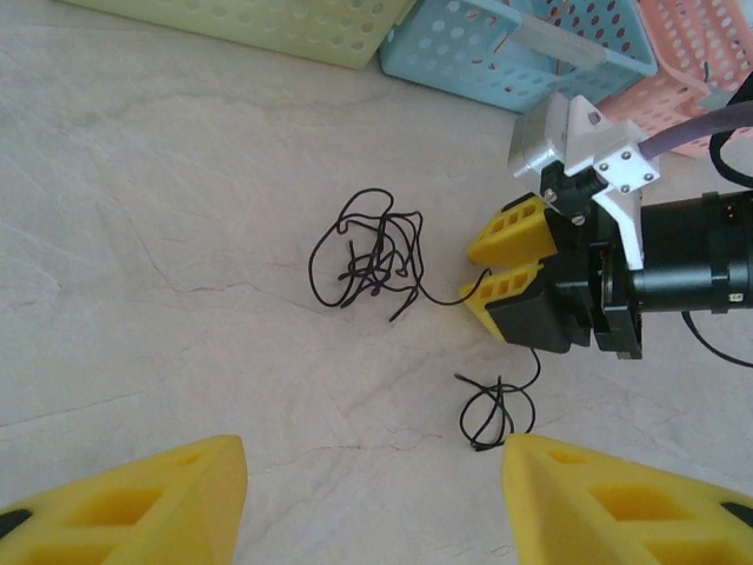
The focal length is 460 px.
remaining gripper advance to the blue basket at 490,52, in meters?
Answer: 0.286 meters
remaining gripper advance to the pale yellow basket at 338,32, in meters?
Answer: 0.259 meters
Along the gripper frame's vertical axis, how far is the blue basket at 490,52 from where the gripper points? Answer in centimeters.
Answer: up 7.7 centimeters
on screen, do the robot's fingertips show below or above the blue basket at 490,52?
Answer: below
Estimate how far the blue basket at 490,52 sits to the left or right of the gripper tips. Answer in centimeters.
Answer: right 8.3 centimeters
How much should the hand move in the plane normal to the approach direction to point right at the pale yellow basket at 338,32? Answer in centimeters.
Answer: left 2.0 centimeters; up 8.8 centimeters
